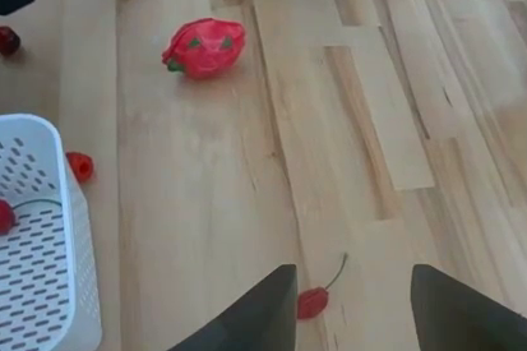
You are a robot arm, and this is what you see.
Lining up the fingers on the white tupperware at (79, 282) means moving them 151 millimeters to the left and 70 millimeters down.
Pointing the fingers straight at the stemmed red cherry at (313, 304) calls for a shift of 16 millimeters to the left and 123 millimeters down.
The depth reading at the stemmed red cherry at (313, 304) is 312 millimeters.
